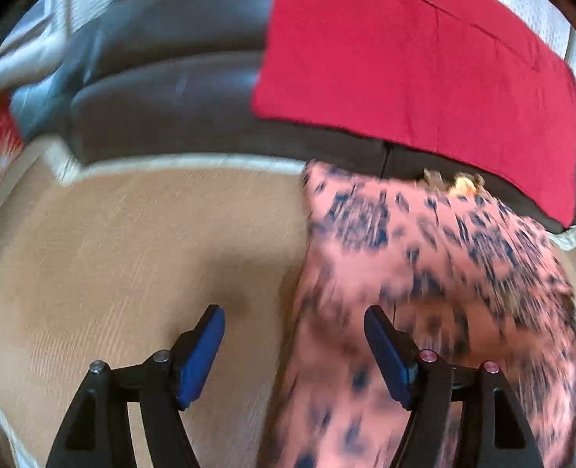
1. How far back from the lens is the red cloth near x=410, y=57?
About 0.272 meters.
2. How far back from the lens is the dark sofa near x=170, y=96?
About 0.334 meters.
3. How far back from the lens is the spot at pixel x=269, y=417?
About 0.121 meters.
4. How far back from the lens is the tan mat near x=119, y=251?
About 0.189 meters.
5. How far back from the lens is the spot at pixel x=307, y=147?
About 0.389 meters.
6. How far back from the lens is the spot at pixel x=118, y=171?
About 0.269 meters.
